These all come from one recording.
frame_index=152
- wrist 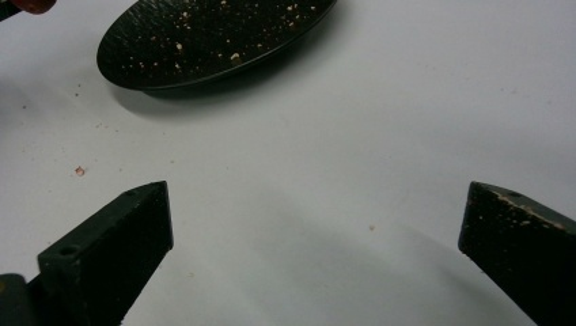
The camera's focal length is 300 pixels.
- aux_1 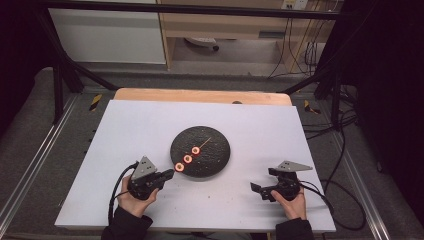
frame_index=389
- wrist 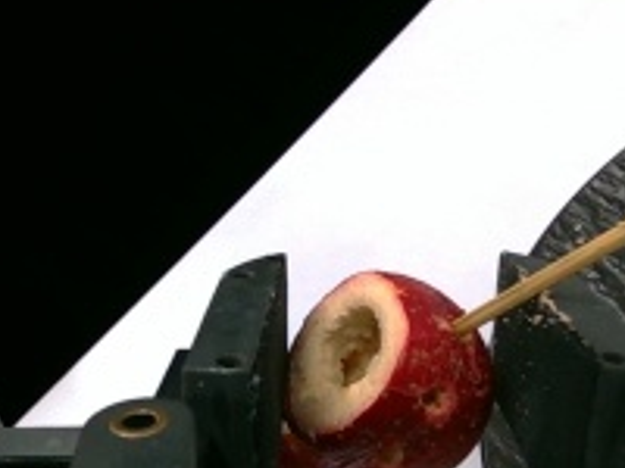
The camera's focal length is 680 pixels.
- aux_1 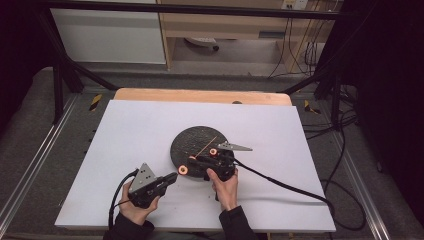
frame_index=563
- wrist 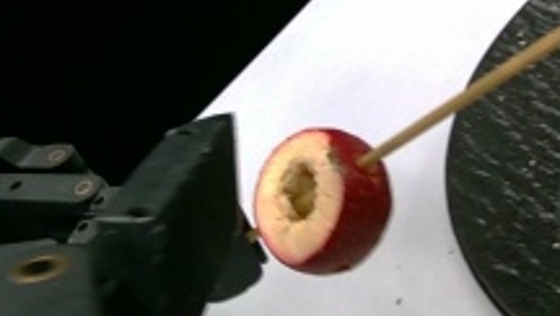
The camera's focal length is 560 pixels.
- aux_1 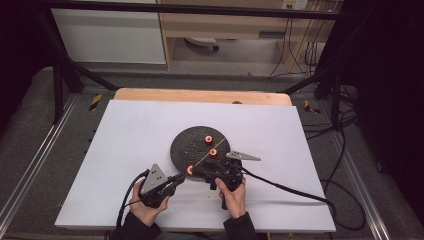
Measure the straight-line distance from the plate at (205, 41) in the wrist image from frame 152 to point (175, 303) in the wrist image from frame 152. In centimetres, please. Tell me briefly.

Around 18.8 cm.

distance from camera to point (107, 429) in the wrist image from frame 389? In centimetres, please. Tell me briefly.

Roughly 6.5 cm.

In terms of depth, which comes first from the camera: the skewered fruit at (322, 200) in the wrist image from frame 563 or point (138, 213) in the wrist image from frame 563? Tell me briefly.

point (138, 213) in the wrist image from frame 563

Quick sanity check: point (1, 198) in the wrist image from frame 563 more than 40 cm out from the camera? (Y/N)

N

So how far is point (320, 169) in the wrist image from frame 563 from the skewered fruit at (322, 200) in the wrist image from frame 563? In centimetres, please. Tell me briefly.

0.7 cm

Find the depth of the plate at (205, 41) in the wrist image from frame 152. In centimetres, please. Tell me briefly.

Depth: 22.9 cm.

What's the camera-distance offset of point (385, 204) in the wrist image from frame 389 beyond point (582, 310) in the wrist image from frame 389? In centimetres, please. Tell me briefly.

Roughly 27.8 cm.

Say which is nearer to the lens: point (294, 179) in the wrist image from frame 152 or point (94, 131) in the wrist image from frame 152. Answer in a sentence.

I'd say point (294, 179) in the wrist image from frame 152.

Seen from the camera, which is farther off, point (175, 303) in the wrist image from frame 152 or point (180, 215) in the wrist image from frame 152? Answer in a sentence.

That's point (180, 215) in the wrist image from frame 152.

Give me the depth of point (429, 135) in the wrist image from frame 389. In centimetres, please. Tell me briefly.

Maybe 38.0 cm.

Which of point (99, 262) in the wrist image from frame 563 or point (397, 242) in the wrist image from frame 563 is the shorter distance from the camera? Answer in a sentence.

Point (99, 262) in the wrist image from frame 563 is the nearer one.

